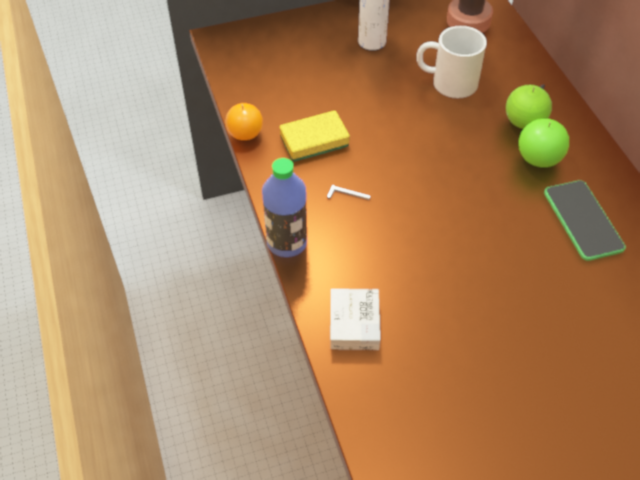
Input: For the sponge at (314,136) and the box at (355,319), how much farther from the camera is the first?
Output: 0.23 m
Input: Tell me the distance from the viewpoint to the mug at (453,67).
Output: 1.46 m
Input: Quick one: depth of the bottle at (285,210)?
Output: 1.20 m
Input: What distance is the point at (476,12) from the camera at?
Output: 1.59 m
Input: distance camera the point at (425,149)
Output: 1.43 m
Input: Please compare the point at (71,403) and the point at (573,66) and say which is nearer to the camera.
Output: the point at (71,403)
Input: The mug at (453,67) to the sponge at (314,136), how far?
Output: 0.28 m
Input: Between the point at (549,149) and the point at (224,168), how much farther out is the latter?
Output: 0.98 m
